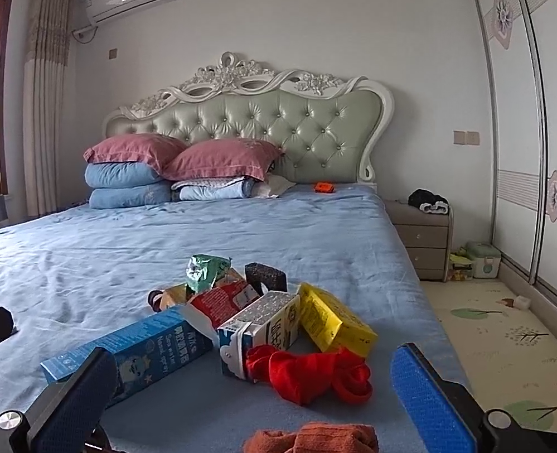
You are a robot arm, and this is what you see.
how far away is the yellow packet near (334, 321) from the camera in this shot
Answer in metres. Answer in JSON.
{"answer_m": 0.320}
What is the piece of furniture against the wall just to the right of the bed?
A nightstand with drawers
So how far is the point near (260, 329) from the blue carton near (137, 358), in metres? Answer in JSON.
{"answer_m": 0.115}
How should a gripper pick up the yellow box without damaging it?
Grip opposite sides gently, without crushing it
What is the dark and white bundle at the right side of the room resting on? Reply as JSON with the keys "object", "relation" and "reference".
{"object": "dark and white bundle", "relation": "on", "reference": "nightstand"}
